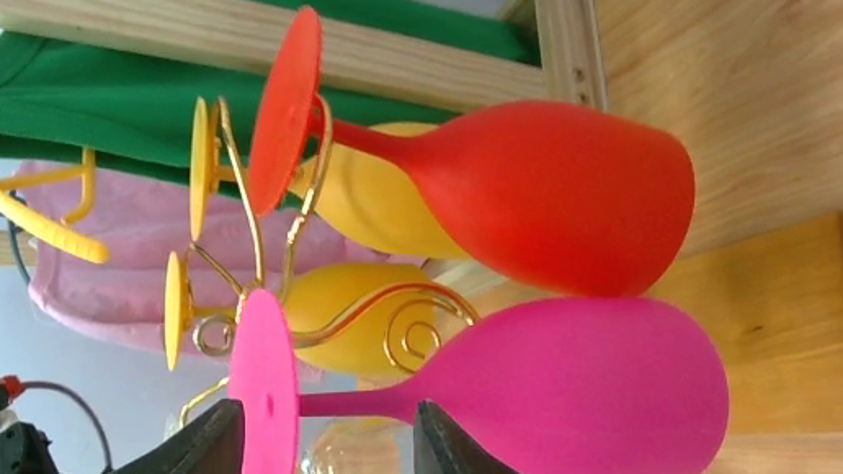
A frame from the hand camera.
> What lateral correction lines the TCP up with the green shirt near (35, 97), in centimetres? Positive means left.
17.9
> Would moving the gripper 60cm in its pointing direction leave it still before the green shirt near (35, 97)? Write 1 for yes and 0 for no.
0
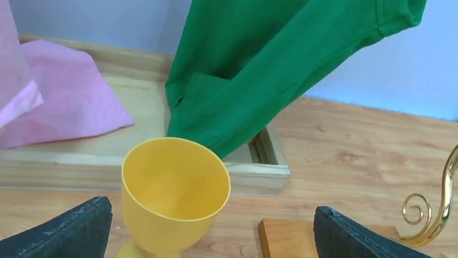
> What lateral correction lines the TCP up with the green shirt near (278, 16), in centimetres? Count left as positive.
-6.9
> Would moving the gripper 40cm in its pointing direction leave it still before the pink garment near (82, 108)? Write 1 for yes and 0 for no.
0
